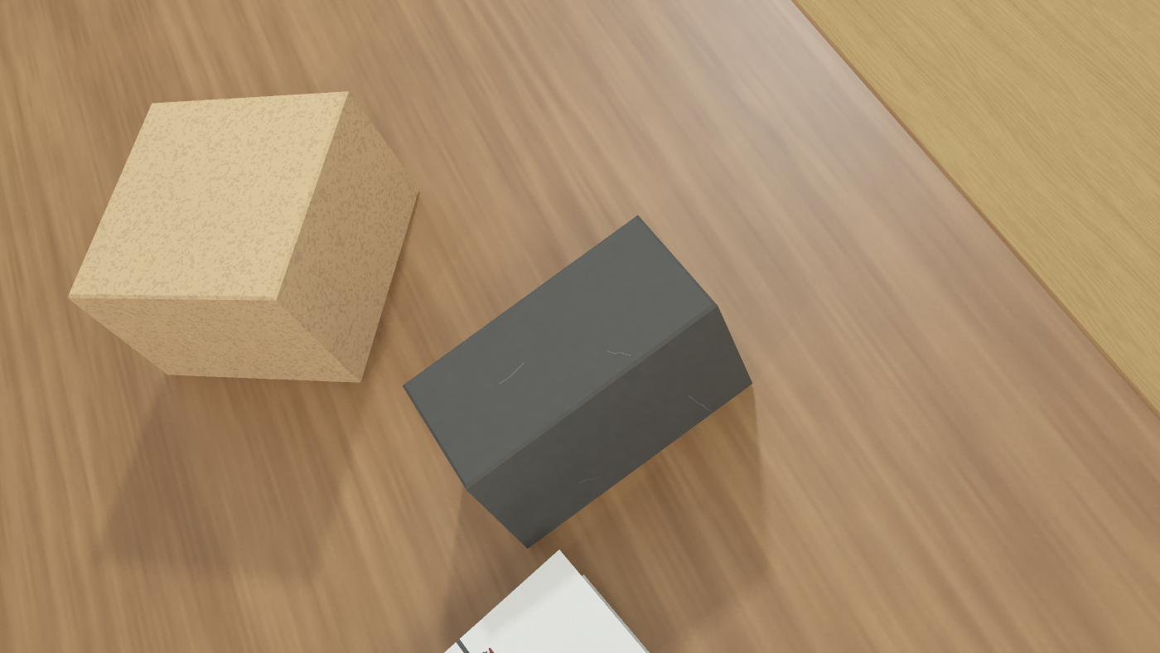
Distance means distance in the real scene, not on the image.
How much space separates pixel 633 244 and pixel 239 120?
13.7cm

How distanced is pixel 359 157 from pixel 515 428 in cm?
11.7

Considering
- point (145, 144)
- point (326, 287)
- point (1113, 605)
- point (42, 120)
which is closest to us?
point (1113, 605)

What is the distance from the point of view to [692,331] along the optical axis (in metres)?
0.297

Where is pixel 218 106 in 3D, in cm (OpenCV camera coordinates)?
(-11.1, -6.8, 37.8)

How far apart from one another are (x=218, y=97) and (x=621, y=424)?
237mm

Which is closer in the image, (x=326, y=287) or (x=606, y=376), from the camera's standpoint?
(x=606, y=376)

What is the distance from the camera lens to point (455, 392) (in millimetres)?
307

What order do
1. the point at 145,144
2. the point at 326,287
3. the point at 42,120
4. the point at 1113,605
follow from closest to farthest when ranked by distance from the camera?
the point at 1113,605 → the point at 326,287 → the point at 145,144 → the point at 42,120

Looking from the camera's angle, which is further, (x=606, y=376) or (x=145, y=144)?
(x=145, y=144)

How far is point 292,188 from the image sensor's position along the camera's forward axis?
0.350 metres

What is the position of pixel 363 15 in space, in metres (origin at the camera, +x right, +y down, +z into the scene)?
(-0.080, -0.116, 0.457)

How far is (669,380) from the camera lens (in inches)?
12.10

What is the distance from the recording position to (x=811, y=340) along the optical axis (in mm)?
332

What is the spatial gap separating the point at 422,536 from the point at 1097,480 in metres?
0.174

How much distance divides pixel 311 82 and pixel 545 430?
0.211 metres

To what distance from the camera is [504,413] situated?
299 mm

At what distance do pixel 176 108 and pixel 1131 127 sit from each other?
98.4cm

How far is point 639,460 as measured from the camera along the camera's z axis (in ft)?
1.071

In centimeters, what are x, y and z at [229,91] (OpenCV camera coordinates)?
(-13.1, -8.8, 46.0)

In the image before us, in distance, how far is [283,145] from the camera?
360 mm

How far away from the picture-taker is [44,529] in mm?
385

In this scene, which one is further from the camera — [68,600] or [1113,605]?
[68,600]
